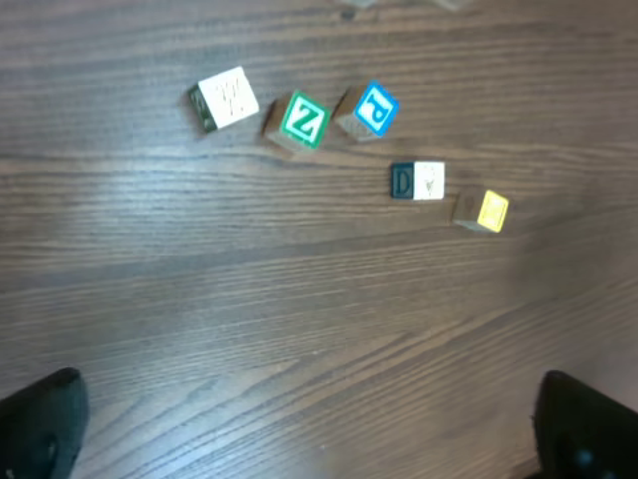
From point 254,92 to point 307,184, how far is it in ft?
0.249

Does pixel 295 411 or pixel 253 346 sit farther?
pixel 295 411

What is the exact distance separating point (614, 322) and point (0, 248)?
634mm

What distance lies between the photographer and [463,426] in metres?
0.435

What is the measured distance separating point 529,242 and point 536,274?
0.123 ft

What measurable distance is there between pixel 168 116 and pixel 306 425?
25.7cm

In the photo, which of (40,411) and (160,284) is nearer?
(40,411)

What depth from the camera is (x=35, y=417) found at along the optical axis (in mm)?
75

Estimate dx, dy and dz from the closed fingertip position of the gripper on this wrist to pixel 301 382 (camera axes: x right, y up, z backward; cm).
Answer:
(-1.0, -8.0, -24.8)

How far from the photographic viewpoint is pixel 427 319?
0.398 metres

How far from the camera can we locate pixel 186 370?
299mm

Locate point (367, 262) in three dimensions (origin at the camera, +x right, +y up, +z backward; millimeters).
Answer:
(40, -19, -361)

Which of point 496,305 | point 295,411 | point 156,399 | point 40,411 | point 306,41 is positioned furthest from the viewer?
point 496,305

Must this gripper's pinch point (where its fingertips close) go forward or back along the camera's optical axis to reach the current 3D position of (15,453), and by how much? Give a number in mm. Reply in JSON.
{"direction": "back", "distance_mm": 24}

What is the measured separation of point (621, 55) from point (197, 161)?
1.620ft

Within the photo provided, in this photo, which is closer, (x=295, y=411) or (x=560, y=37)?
(x=295, y=411)

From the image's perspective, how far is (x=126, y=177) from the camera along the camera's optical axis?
268mm

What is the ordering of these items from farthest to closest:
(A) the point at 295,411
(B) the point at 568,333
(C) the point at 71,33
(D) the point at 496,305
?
1. (B) the point at 568,333
2. (D) the point at 496,305
3. (A) the point at 295,411
4. (C) the point at 71,33

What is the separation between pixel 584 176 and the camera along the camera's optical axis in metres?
0.483

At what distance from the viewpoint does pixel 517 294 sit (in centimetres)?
45.2

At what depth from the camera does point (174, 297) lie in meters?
0.290

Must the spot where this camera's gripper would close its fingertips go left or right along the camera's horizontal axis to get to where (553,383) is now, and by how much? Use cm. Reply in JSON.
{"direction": "right", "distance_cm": 5.2}

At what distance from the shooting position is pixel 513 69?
0.418 metres

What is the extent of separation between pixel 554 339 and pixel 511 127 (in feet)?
0.799

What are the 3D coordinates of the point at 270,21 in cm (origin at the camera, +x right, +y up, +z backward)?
(-3.4, 15.3, -30.2)

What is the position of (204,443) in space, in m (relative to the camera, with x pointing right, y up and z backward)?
(-0.084, -0.149, -0.310)

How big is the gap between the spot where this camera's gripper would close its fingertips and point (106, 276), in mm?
217
